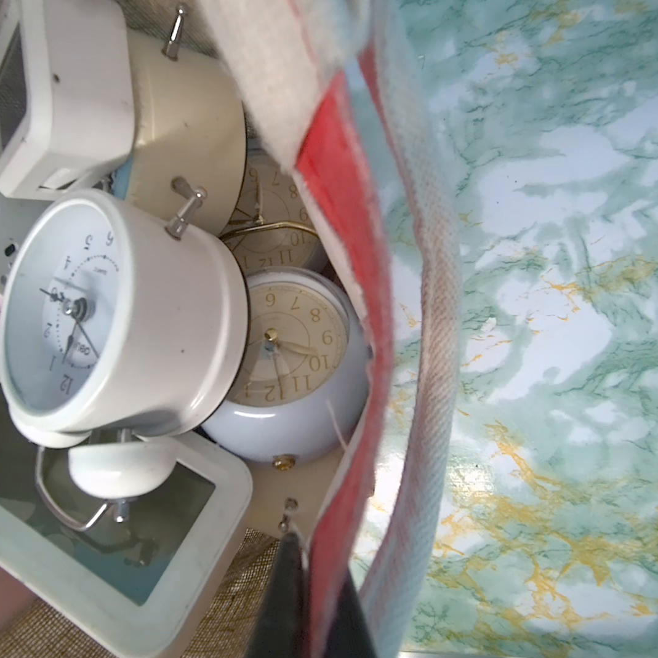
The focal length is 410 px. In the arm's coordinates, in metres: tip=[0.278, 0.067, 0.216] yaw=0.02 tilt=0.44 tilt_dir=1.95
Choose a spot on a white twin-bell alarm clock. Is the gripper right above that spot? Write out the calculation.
White twin-bell alarm clock: at (119, 317)
Going straight down, the gripper lands at: (317, 440)
Gap right in the image ~ -0.054 m
Gap up in the image ~ 0.050 m
Image right, in the arm's axes = (cos(yaw), sin(yaw)) = (cos(0.02), sin(0.02)) = (1.000, 0.020)
Image up, in the arm's axes = (-sin(yaw), cos(yaw)) = (-0.020, 1.000)
Move = gap right * image right + gap up * image up = -0.054 * (1.000, 0.020) + 0.050 * (-0.020, 1.000) = (-0.055, 0.049) m
Goal = tip + move = (0.278, 0.067) + (-0.055, 0.049) = (0.223, 0.116) m
Distance to move = sqrt((-0.055)**2 + 0.049**2) = 0.074 m
Lined up (within 0.02 m)? 0.074 >= 0.02, so no
